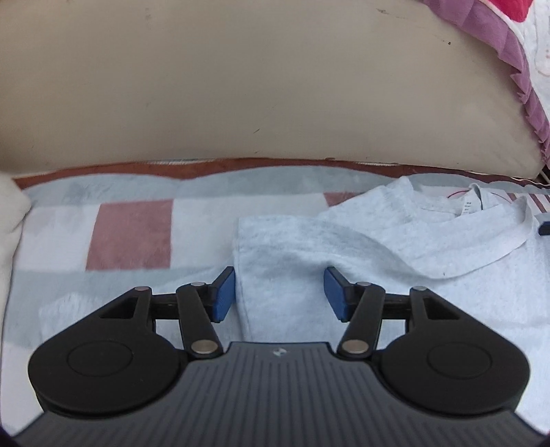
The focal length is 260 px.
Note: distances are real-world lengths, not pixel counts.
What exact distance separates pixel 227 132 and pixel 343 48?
0.133m

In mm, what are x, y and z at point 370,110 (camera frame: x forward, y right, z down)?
(233, 94, -109)

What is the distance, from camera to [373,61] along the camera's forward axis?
19.4cm

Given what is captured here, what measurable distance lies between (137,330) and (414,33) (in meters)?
0.289

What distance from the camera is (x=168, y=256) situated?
16.5cm

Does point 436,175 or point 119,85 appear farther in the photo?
point 436,175

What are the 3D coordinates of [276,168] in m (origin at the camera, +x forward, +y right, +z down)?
(0.240, 0.000, -0.047)

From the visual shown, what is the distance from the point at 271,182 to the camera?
0.749 feet

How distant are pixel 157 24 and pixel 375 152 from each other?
0.254m

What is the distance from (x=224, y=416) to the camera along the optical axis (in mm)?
39

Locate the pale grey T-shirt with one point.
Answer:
(343, 248)

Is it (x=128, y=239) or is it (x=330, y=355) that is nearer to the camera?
(x=330, y=355)

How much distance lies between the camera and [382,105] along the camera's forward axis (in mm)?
228

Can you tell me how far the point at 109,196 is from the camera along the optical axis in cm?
18.8

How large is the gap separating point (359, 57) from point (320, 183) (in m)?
0.126

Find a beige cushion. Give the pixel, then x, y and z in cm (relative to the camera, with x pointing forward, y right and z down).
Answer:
(258, 86), at (20.5, -1.6, -11.6)

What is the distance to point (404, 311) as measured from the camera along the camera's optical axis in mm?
89

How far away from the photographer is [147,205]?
0.619 feet

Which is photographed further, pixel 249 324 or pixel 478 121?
pixel 478 121
